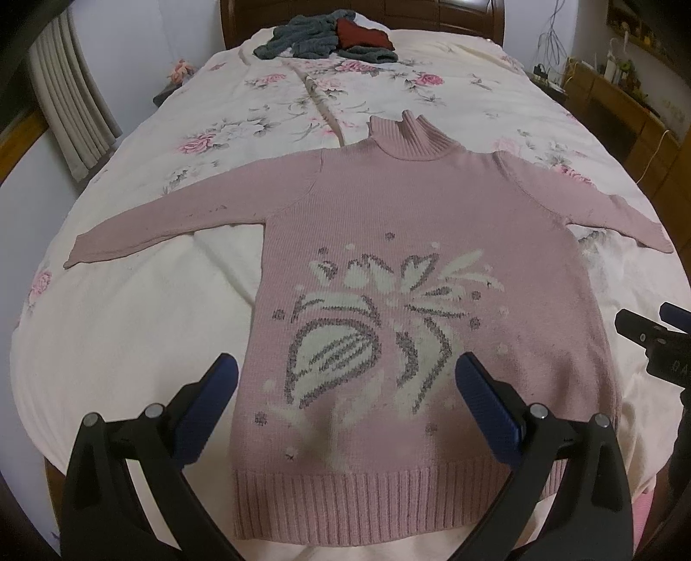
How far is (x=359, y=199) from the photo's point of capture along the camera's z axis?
13.95 inches

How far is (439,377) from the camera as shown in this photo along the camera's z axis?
21.9 cm

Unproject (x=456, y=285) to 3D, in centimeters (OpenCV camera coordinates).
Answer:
(11.7, 0.2, 26.8)

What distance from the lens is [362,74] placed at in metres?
0.637

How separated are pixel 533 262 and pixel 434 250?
13.6 cm

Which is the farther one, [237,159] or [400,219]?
[237,159]

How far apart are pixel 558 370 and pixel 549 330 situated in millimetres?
47

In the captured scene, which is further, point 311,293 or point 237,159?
point 237,159

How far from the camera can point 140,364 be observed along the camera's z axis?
0.755 feet

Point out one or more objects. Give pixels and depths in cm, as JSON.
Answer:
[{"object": "pink sweater", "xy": [388, 207], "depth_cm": 34.5}, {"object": "floral bedspread", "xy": [129, 327], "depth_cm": 25.0}]

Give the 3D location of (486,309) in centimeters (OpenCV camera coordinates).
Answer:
(14.5, 2.7, 24.9)

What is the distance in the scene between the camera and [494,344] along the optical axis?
22.9 centimetres

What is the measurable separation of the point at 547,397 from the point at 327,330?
24.1cm

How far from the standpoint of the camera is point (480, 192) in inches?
13.91

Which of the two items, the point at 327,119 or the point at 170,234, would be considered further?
the point at 327,119

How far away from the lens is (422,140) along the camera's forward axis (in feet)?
1.424

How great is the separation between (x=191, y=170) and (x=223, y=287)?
31.2cm

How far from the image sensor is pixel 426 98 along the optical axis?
0.563 meters
